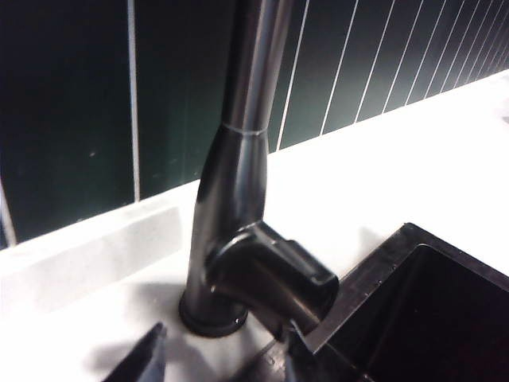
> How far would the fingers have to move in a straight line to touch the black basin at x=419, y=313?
Around 35.1 centimetres to the black basin.
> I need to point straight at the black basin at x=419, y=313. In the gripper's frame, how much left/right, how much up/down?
You'd move 17.5 centimetres to the right and 22.0 centimetres down.
